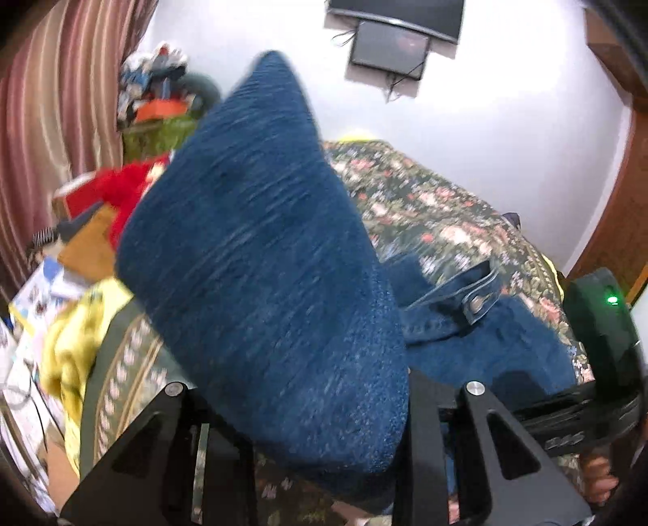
From where the camera sits, does the spot at pixel (476, 176) lie nearer than the spot at pixel (132, 204)? -> No.
Please tell me whether the spot at pixel (477, 156) or the spot at pixel (457, 83) is farther from the camera. -> spot at pixel (477, 156)
am i right that the spot at pixel (489, 227) is further from camera than the spot at pixel (466, 261) -> Yes.
